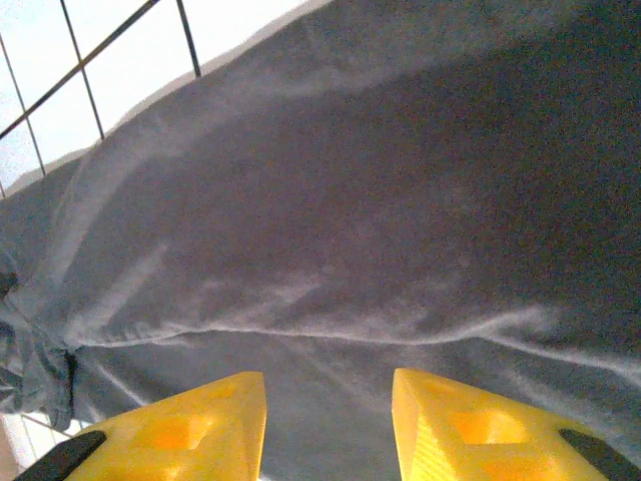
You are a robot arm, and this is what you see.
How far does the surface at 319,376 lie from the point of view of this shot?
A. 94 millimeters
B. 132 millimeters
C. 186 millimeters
C.
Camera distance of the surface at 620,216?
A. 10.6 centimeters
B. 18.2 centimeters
A.
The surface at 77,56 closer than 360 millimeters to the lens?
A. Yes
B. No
A.
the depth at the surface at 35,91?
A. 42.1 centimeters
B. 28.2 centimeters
B.
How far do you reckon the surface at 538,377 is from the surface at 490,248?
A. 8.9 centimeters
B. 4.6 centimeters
B.
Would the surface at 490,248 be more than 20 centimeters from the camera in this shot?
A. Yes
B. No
B.
